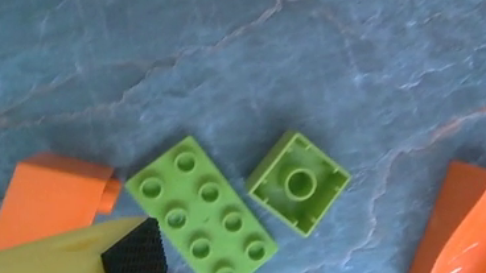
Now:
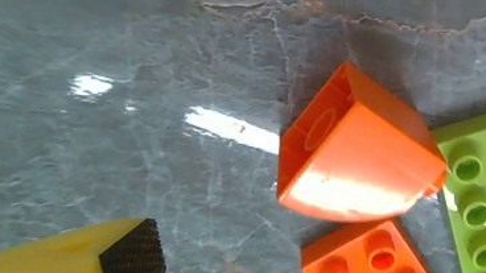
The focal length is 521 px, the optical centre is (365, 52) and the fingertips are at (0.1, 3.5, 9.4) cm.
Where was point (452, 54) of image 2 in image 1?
[120, 119]
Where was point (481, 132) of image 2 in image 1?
[155, 161]
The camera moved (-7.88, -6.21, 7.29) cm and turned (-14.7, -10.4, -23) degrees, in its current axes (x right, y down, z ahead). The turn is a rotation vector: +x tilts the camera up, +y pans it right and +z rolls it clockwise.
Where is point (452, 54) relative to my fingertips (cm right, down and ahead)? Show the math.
Match in image 1: (120, 119)
Lens distortion: small
Without the rotation = (120, 119) rotated by (14.7, 10.4, 23) degrees = (241, -91)
Shift in x = 241 − 452 = -211 px
Pixels from centre = 241 − 365 = -124 px
Depth = (focal length × move right − pixels from centre × move ahead) ÷ shift = (521 × (-7.88) − (-124) × 7.29) ÷ (-211) = (-4105.48 − (-903.96)) ÷ (-211) = -3201.52 ÷ (-211) = 15.2 cm
Right of the camera = (x − centre x) × depth ÷ focal length = (452 − 365) × 15.2 ÷ 521 = 2.5 cm
Down from the camera = (y − centre y) × depth ÷ focal length = (54 − 52) × 15.2 ÷ 521 = 0.1 cm
Offset = (right, down, depth) − fingertips = (2.5, 0.1, 15.2) − (0.1, 3.5, 9.4) = (2.4, -3.4, 5.8) cm
Between the fingers? no
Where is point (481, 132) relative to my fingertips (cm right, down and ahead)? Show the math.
Match in image 1: (155, 161)
Lens distortion: small
Without the rotation = (155, 161) rotated by (14.7, 10.4, 23) degrees = (259, -40)
Shift in x = 259 − 481 = -222 px
Pixels from centre = 259 − 365 = -106 px
Depth = (focal length × move right − pixels from centre × move ahead) ÷ shift = (521 × (-7.88) − (-106) × 7.29) ÷ (-222) = (-4105.48 − (-772.74)) ÷ (-222) = -3332.74 ÷ (-222) = 15.0 cm
Right of the camera = (x − centre x) × depth ÷ focal length = (481 − 365) × 15.0 ÷ 521 = 3.3 cm
Down from the camera = (y − centre y) × depth ÷ focal length = (132 − 52) × 15.0 ÷ 521 = 2.3 cm
Offset = (right, down, depth) − fingertips = (3.3, 2.3, 15.0) − (0.1, 3.5, 9.4) = (3.2, -1.2, 5.6) cm
Between the fingers? no
